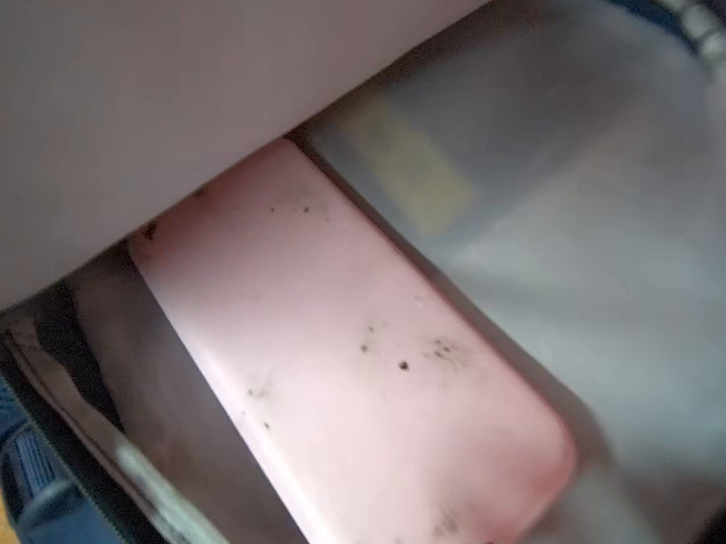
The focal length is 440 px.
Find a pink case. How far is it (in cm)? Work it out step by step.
Location: (347, 379)
Opposite edges: (252, 454), (460, 314)
Size in the image = √((460 − 252)² + (454 − 314)²) = 251 px
True size ≈ 8.5 cm
Depth = focal length × true size ÷ size in the image = 440 × 8.5 ÷ 251 = 14.9 cm
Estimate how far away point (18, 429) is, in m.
0.175
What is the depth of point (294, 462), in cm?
14.6
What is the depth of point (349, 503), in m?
0.141
